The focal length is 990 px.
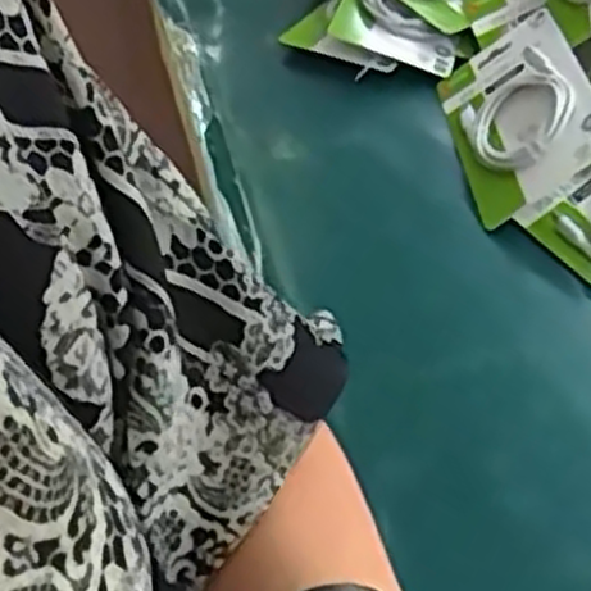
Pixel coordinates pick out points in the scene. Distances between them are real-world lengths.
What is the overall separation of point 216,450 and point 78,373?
0.072 meters

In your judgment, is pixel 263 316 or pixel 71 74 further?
pixel 263 316

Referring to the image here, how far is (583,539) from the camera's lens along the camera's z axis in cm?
46.6

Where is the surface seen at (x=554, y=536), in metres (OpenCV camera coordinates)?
(0.123, 0.114, 0.468)

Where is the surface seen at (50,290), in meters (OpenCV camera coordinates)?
(-0.063, -0.001, 0.263)

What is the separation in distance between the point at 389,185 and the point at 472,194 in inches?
2.42

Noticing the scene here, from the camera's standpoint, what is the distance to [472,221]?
63.9 cm

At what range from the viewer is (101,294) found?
11.19 inches

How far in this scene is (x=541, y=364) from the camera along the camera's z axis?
21.23 inches

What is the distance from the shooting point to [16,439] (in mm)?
226

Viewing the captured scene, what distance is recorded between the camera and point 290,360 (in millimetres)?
340

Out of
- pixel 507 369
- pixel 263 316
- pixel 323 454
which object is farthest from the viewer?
pixel 507 369

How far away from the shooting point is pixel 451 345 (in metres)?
0.549

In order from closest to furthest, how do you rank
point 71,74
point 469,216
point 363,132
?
point 71,74 < point 469,216 < point 363,132

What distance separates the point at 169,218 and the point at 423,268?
31.1 centimetres

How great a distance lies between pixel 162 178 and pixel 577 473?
278 mm

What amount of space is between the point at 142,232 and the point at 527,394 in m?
0.293

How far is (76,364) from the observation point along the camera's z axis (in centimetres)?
27.7

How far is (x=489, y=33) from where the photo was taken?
29.90 inches

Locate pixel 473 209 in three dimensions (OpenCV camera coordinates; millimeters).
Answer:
(117, -57, 646)

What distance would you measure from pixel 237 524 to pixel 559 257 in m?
0.349

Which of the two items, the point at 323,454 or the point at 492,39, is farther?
the point at 492,39

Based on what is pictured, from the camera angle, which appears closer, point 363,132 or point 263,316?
point 263,316
